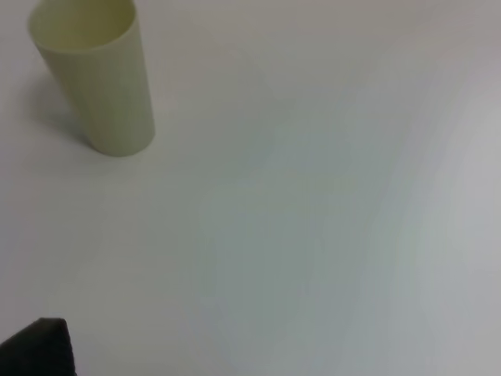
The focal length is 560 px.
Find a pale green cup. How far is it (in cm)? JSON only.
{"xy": [87, 39], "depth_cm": 43.0}
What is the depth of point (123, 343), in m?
0.365
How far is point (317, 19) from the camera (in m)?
0.601
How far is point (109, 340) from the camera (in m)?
0.366
